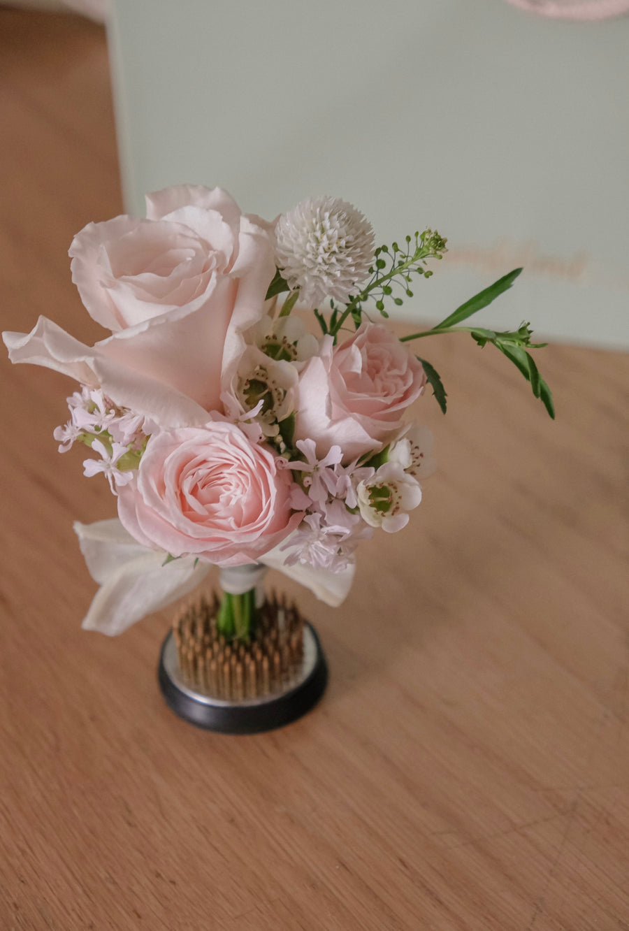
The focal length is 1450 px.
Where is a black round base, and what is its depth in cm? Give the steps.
Location: (244, 707)
Opposite edges: (165, 698), (325, 689)
Apparent size = √((325 - 165)² + (698 - 689)²) = 160 px
Actual size ≈ 5.3 cm
Distance = focal length × actual size / apparent size = 1450 × 5.3 / 160 = 48.0 cm
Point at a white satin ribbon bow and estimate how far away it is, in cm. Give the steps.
Location: (166, 582)
Opposite edges: (91, 574), (351, 582)
Apparent size = √((351 - 91)² + (582 - 574)²) = 260 px
Actual size ≈ 8.6 cm
Distance = focal length × actual size / apparent size = 1450 × 8.6 / 260 = 48.0 cm
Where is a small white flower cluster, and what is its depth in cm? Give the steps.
Location: (353, 499)
Opposite edges: (283, 547), (430, 443)
Apparent size = √((430 - 283)² + (547 - 443)²) = 180 px
Actual size ≈ 5.1 cm
Distance = focal length × actual size / apparent size = 1450 × 5.1 / 180 = 41.1 cm
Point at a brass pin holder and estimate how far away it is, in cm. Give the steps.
Location: (242, 669)
Opposite edges: (158, 669), (326, 667)
Apparent size = √((326 - 158)² + (669 - 667)²) = 168 px
Actual size ≈ 5.5 cm
Distance = focal length × actual size / apparent size = 1450 × 5.5 / 168 = 47.5 cm
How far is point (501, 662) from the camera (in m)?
0.511
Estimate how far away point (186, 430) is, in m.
0.395
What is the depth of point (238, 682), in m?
0.471
